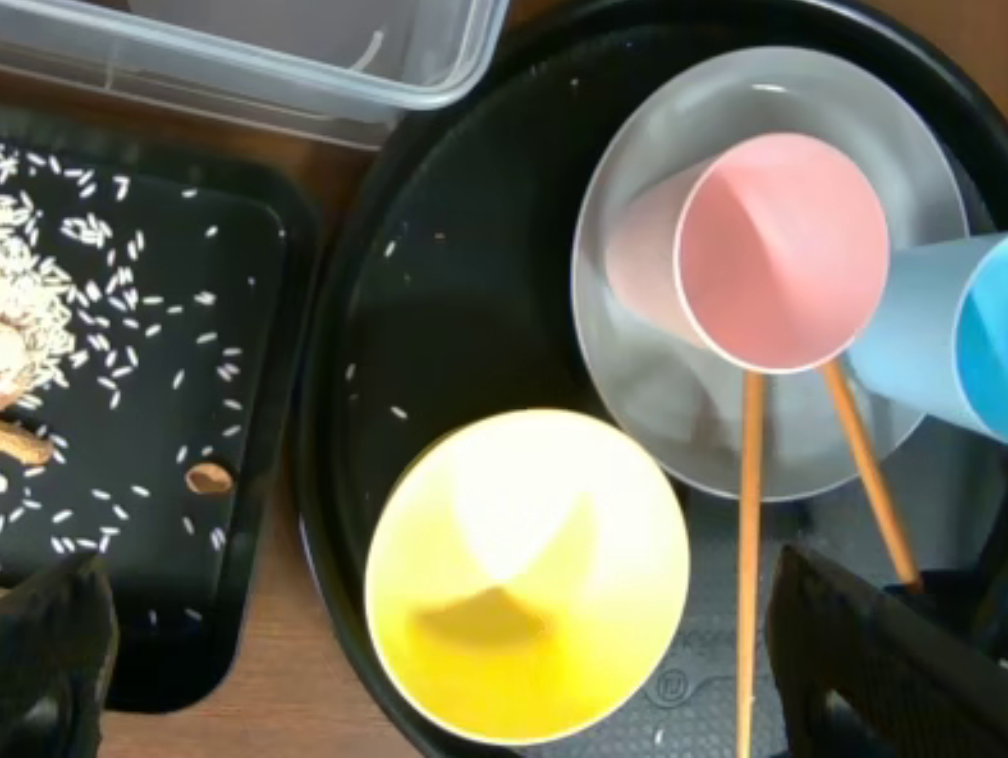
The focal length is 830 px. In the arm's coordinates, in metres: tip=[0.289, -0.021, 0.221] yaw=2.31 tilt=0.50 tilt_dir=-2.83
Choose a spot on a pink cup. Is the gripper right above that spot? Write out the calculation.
Pink cup: pixel (748, 244)
Where the gripper would land: (313, 383)
Error right in the image: about 0.150 m
Error up in the image: about 0.053 m
Image right, in the arm's axes = (cos(yaw), sin(yaw)) = (cos(2.31), sin(2.31)) = (-0.674, 0.739)
Image up, in the arm's axes = (-sin(yaw), cos(yaw)) = (-0.739, -0.674)
Move = error right * image right + error up * image up = 0.150 * (-0.674, 0.739) + 0.053 * (-0.739, -0.674) = (-0.140, 0.075) m
Target = tip + move = (0.289, -0.021) + (-0.140, 0.075) = (0.149, 0.054) m
Length of the move = sqrt((-0.140)^2 + 0.075^2) = 0.159 m
Lined up (within 0.02 m)? 0.159 >= 0.02, so no
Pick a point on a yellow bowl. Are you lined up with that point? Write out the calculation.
Yellow bowl: pixel (528, 567)
Where the gripper would land: (313, 383)
Error right in the image: about 0.088 m
Error up in the image: about -0.077 m
Image right, in the arm's axes = (cos(yaw), sin(yaw)) = (cos(2.31), sin(2.31)) = (-0.674, 0.739)
Image up, in the arm's axes = (-sin(yaw), cos(yaw)) = (-0.739, -0.674)
Move = error right * image right + error up * image up = 0.088 * (-0.674, 0.739) + (-0.077) * (-0.739, -0.674) = (-0.002, 0.117) m
Target = tip + move = (0.289, -0.021) + (-0.002, 0.117) = (0.287, 0.096) m
Length of the move = sqrt((-0.002)^2 + 0.117^2) = 0.117 m
Lined up (within 0.02 m)? 0.117 >= 0.02, so no
